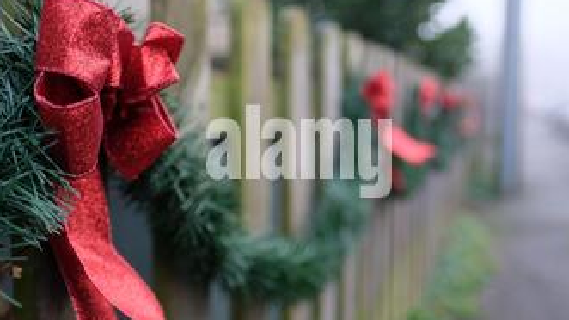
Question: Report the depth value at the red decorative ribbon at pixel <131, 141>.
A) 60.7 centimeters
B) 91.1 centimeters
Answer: A) 60.7 centimeters

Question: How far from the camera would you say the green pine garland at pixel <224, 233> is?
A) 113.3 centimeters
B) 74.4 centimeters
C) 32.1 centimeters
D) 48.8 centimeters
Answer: B) 74.4 centimeters

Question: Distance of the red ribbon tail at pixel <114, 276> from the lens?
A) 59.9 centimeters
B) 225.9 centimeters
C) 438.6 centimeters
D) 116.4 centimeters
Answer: A) 59.9 centimeters

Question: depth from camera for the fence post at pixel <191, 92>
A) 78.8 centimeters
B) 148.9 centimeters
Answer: A) 78.8 centimeters

